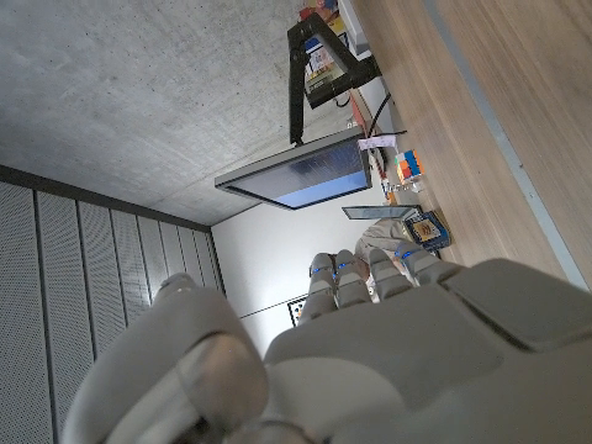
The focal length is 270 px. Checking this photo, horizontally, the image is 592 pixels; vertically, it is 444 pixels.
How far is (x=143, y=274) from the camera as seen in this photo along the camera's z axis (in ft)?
5.78

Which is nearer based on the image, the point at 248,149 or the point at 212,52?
the point at 212,52

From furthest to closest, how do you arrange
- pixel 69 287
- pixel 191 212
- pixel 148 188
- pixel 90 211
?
pixel 191 212, pixel 148 188, pixel 90 211, pixel 69 287

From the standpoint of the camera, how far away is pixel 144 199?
188.0 centimetres

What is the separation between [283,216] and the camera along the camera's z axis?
8.235 feet

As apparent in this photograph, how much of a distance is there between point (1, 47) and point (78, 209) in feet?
2.74

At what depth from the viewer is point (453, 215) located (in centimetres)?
45.5

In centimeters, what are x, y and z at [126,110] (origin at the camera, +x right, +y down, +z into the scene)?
(-74.0, -44.4, 120.3)

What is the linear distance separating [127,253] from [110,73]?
1.03 metres

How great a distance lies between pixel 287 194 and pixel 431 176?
51.3 centimetres

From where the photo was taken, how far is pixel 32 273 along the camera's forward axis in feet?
3.96

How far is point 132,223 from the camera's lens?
1.82 meters

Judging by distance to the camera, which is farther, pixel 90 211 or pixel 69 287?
pixel 90 211

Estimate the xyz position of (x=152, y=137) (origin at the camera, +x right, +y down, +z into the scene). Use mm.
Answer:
(-729, -391, 1396)

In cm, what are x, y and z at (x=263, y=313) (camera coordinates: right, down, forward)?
(-28.8, 74.5, 236.2)

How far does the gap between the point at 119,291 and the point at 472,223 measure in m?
1.77

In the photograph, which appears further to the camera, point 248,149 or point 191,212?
point 191,212

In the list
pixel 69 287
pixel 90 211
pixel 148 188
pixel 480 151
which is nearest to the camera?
pixel 480 151

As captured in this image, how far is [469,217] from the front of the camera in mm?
392

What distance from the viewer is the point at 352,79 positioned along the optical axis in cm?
65.0

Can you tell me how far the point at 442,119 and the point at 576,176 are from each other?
0.21 m

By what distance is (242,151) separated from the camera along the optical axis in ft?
5.74

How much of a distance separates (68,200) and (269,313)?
62.17 inches
